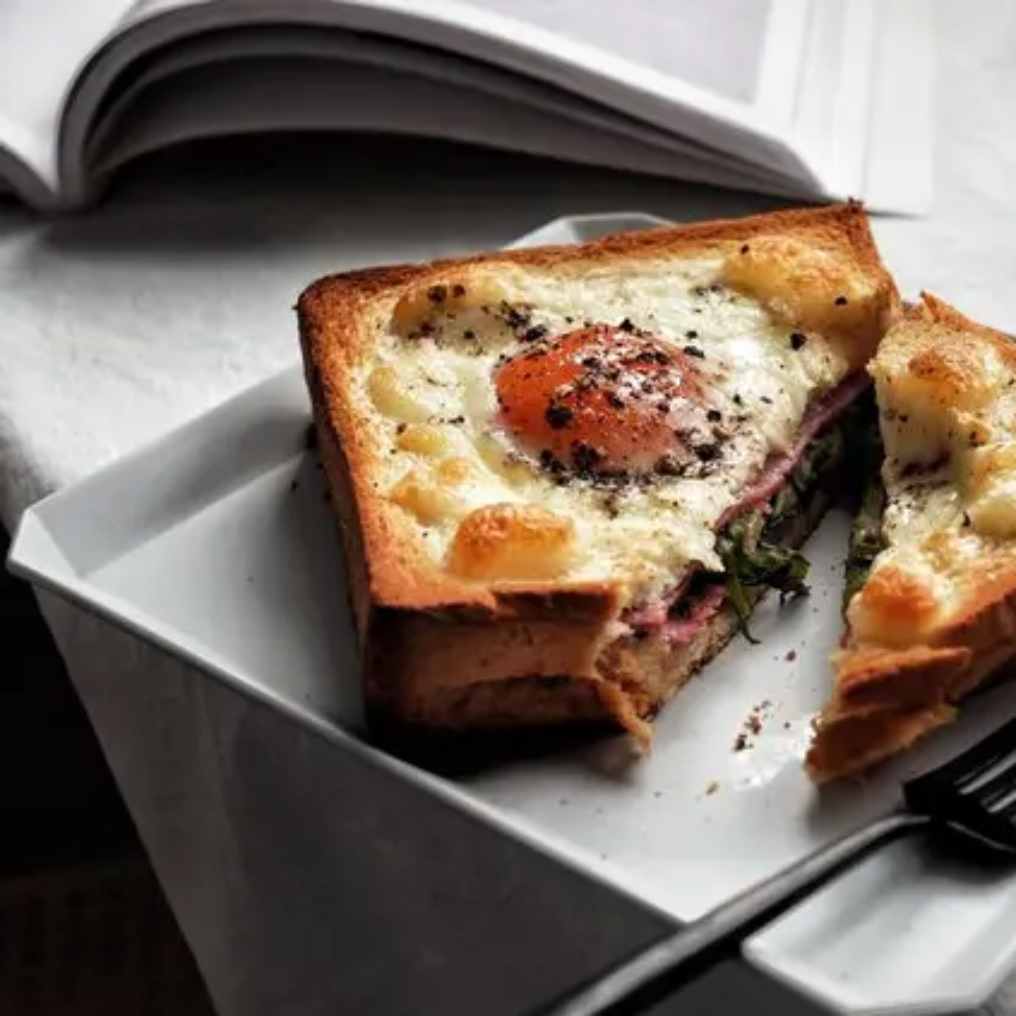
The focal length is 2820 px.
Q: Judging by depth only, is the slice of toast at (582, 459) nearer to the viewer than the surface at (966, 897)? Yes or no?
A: no
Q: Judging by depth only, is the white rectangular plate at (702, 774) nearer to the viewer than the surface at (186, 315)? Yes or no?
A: yes
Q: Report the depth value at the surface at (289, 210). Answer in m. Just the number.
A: 0.685
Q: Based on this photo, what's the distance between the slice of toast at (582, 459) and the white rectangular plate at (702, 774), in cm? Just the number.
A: 7.8
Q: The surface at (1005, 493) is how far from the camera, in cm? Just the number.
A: 51.9
